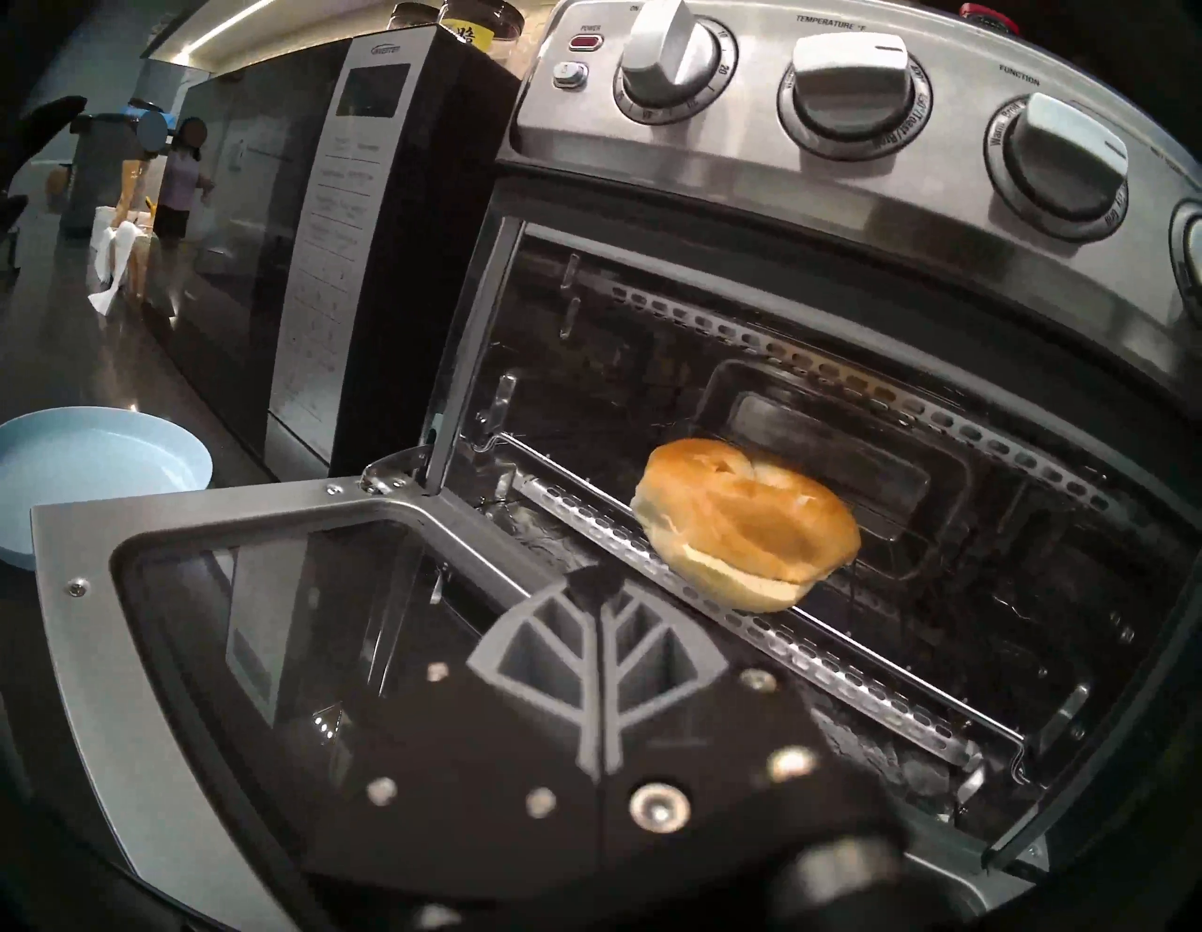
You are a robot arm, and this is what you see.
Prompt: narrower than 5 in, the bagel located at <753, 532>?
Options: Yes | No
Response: Yes

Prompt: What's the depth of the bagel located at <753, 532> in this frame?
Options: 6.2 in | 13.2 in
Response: 6.2 in

